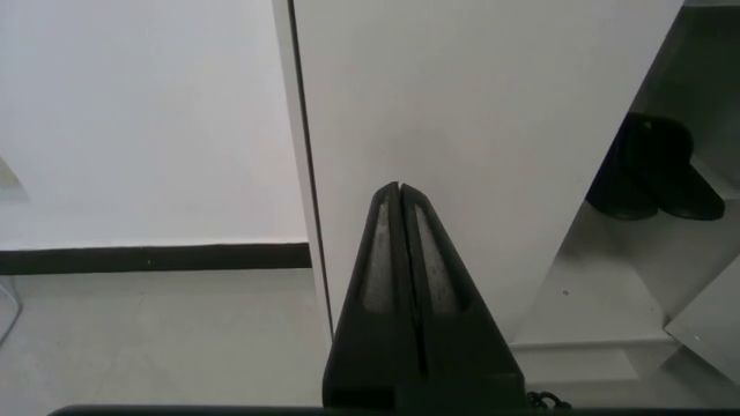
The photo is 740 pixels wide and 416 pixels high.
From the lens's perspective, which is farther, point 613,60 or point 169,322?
point 169,322

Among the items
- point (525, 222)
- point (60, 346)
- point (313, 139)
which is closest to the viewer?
point (313, 139)

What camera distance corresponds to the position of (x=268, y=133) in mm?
520

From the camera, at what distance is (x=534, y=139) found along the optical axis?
0.26 metres

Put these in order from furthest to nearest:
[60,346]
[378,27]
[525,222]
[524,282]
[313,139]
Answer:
[60,346], [524,282], [525,222], [313,139], [378,27]

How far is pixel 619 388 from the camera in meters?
0.54

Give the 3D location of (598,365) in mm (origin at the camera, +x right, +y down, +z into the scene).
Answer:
(337, 222, 552)

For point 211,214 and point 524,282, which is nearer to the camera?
point 524,282

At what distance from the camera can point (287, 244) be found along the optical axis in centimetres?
65.9

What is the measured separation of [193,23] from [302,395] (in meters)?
0.49

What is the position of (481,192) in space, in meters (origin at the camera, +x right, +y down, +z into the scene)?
(0.085, -0.016, 0.285)

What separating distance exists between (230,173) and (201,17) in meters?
0.21

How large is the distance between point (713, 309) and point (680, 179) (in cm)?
15.5

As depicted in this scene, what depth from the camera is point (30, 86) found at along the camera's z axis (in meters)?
0.47

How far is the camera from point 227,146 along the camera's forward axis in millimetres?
532

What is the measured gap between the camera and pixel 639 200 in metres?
0.35

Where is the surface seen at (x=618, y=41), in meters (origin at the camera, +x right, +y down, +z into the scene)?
(0.143, -0.098, 0.215)

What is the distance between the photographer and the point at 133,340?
59.9 cm

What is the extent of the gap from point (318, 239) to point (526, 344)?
0.32 metres

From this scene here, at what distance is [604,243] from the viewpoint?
22.46 inches

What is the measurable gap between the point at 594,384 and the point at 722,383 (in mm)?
181

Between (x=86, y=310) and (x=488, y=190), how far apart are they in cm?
68.9

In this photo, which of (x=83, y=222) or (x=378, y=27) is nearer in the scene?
(x=378, y=27)
